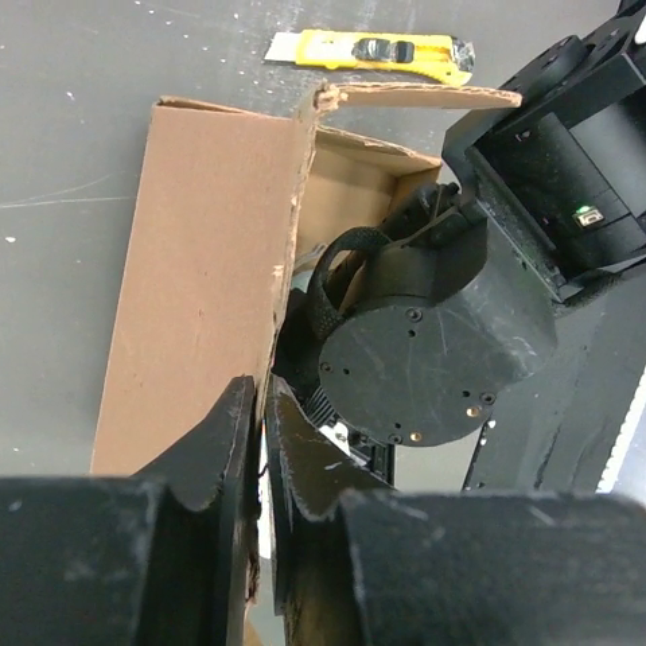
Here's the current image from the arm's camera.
Q: Approach-axis distance from fingertips to the small yellow utility knife @ x=443, y=59, please. No need to be exact.
A: 310 millimetres.
Q: Does the small yellow utility knife @ x=443, y=59 appear on the left or right relative to the tool tip?
A: Right.
